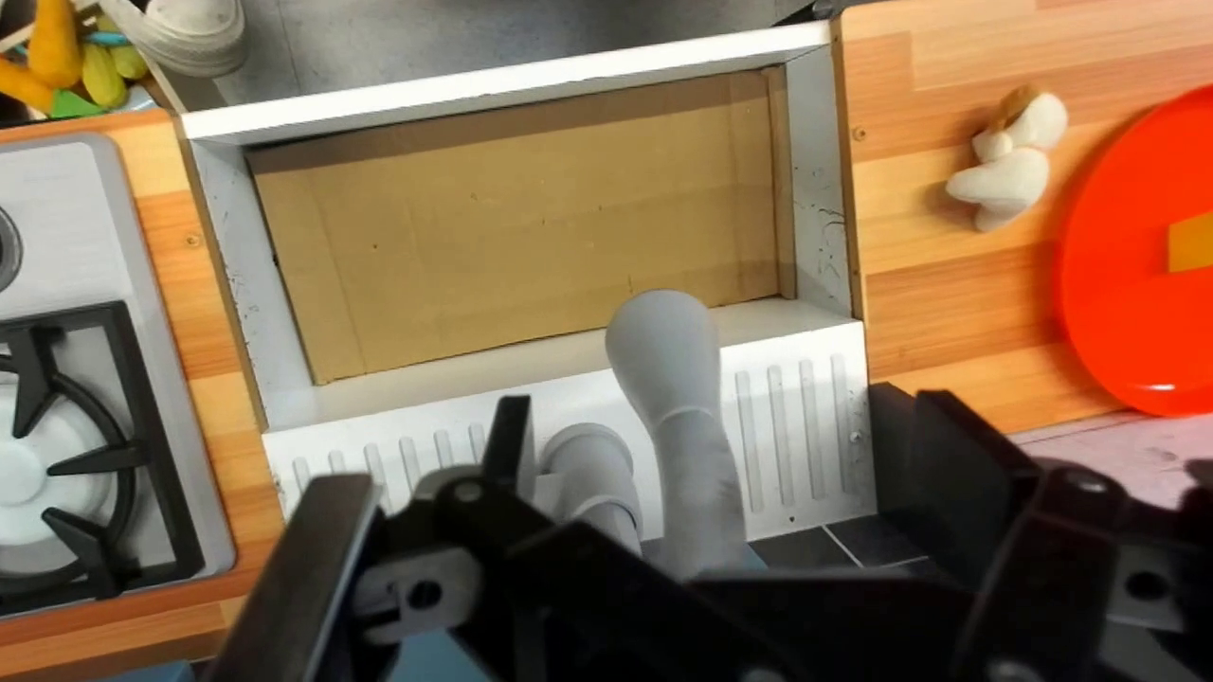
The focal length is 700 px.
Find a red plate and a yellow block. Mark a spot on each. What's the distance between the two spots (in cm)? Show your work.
Red plate: at (1134, 309), depth ~ 38.7 cm
Yellow block: at (1181, 244), depth ~ 37.6 cm
Offset across the image ~ 3.8 cm
Depth offset = 38.7 - 37.6 = 1.1 cm
Straight-line distance = sqrt(offset across the image**2 + depth offset**2) = sqrt(3.8**2 + 1.1**2) = 4.0 cm
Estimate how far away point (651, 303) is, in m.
0.221
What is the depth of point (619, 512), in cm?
31.1
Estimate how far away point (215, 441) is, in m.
0.373
